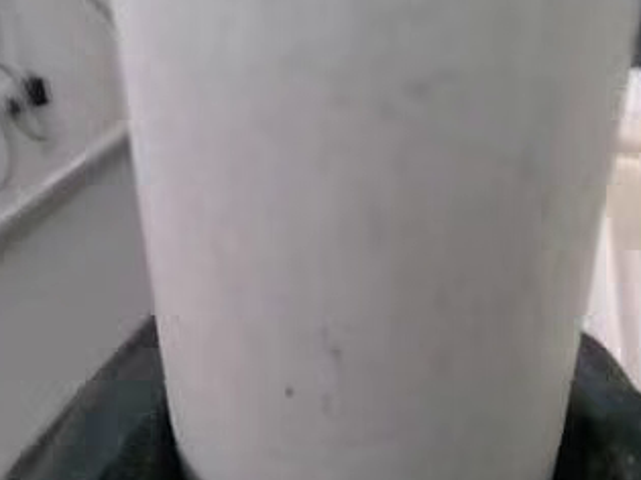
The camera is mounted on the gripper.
Operator: Judging from the image, how far is the point at (613, 100) from the point at (153, 450)?
A: 1.7 inches
B: 1.1 inches
Robot: A
Operator: What's the depth of the point at (153, 450) in this frame?
A: 2.7 inches
B: 1.7 inches
Robot: A
Operator: Let me know whether the point at (639, 407) is farther from the camera than 5 inches.
A: No
B: Yes
Robot: A
Operator: Say the depth of the point at (473, 222).
A: 2.2 inches
B: 1.2 inches
C: 3.8 inches
Robot: A
Operator: Guess how far the point at (613, 100) is from the lens.
A: 4.7 inches
B: 2.3 inches
C: 9.6 inches
D: 1.1 inches
Robot: B
Operator: Does the point at (328, 41) fall at a range of less than 5 inches from the camera?
A: No
B: Yes
Robot: B
Operator: Q: distance between the point at (473, 222) and the point at (639, 407)?
A: 4.6 inches
B: 2.3 inches
C: 1.1 inches
Robot: C
Operator: What distance separates the point at (212, 369) from the camera?
A: 2.4 inches
B: 4.9 inches
Robot: A
